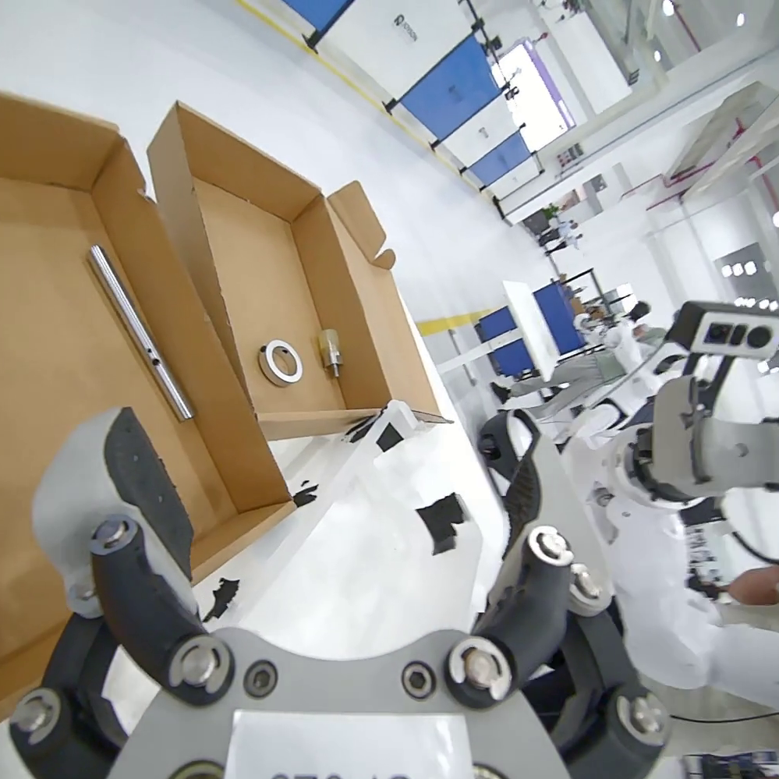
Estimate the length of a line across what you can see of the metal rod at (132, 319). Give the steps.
Physical size ≈ 15.4 cm
Edge pixels: (91, 246), (187, 419)
Apparent size = √((187 − 91)² + (419 − 246)²) = 198 px
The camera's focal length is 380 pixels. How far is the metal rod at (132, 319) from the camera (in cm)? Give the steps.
Distance = focal length × physical size ÷ apparent size = 380 × 15.4 ÷ 198 = 29.6 cm
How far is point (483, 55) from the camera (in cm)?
359.8
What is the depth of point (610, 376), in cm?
288.0
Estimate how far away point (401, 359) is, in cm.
61.0
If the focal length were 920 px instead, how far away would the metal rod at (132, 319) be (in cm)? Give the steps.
Distance = focal length × physical size ÷ apparent size = 920 × 15.4 ÷ 198 = 71.6 cm
